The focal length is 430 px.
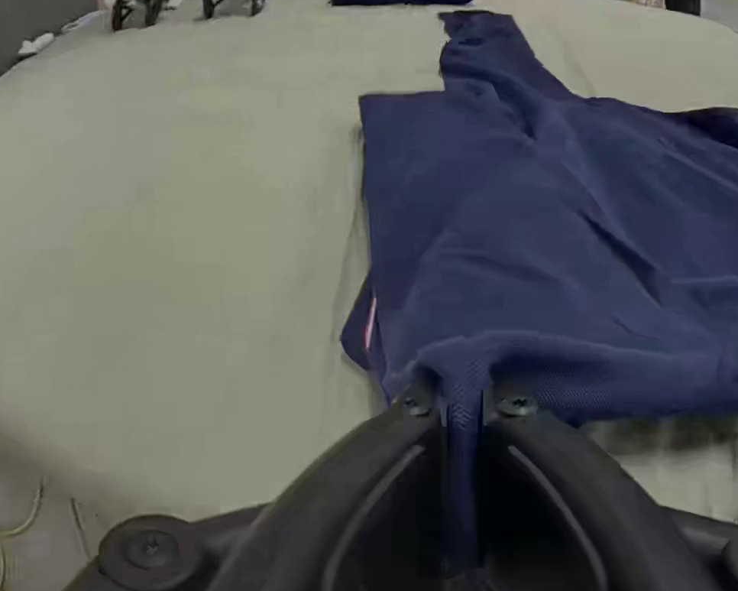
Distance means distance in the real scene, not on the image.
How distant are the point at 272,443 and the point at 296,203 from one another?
208 millimetres

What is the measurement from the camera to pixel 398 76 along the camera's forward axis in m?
0.521

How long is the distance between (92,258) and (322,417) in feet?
0.856

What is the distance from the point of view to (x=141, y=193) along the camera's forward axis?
1.331 feet

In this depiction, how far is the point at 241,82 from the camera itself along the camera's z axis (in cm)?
55.5

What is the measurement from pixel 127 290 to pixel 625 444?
35.8cm

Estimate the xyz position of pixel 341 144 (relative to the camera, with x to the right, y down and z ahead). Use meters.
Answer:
(-0.031, -0.152, 0.426)

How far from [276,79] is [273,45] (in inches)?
6.08

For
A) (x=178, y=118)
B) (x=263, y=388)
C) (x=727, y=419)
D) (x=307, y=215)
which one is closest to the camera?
(x=727, y=419)

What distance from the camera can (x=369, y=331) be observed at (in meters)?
0.277

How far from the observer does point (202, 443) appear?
24.8 cm

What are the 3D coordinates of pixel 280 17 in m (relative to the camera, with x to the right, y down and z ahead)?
(-0.208, -0.547, 0.758)

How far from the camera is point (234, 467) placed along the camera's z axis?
238 millimetres

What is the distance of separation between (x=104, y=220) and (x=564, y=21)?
844mm

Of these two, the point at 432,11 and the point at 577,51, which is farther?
the point at 432,11

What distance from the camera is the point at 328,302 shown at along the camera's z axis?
304 millimetres

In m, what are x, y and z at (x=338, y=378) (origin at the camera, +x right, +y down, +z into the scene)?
(-0.019, 0.051, 0.268)

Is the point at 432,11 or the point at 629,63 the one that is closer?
the point at 629,63

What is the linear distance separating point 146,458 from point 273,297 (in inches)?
5.56

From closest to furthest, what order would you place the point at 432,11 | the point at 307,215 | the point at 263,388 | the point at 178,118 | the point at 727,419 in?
the point at 727,419, the point at 263,388, the point at 307,215, the point at 178,118, the point at 432,11

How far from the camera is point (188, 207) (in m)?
0.384

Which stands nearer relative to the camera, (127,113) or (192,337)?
(192,337)

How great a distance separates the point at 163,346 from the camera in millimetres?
292
